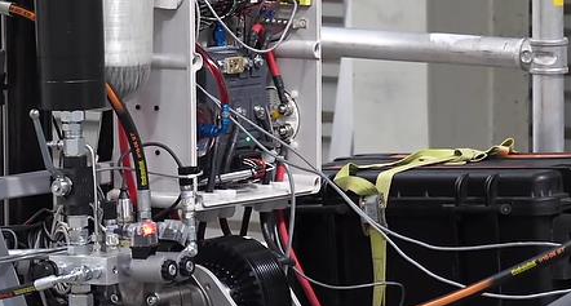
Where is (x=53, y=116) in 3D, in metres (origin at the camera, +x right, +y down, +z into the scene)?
(-0.59, -0.09, 8.63)

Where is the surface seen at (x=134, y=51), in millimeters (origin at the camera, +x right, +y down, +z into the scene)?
(-365, -248, 8242)

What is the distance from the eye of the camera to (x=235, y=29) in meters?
9.36

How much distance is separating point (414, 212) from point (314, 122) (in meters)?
0.38

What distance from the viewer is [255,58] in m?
9.38

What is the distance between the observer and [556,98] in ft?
34.9

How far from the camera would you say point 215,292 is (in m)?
8.41

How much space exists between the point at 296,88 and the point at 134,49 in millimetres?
1474

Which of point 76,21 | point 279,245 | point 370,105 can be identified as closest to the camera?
point 76,21

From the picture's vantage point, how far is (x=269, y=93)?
9.52 metres

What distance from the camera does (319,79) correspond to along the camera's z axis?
9.62 metres

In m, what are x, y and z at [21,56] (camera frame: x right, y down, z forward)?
(-0.68, -0.25, 8.71)

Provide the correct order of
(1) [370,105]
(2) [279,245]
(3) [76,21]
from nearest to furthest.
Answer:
(3) [76,21]
(2) [279,245]
(1) [370,105]

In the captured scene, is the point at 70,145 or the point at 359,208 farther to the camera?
the point at 359,208

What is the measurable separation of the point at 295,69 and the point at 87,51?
1.97m

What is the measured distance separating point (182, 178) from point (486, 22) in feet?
19.5

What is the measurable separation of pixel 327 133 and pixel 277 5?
18.8ft

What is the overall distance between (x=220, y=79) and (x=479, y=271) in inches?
40.7

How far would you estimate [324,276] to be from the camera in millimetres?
9819

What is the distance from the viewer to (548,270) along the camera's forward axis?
919cm

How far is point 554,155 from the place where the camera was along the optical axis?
10.1m

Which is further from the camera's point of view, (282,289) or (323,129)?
(323,129)

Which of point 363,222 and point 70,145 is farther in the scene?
point 363,222
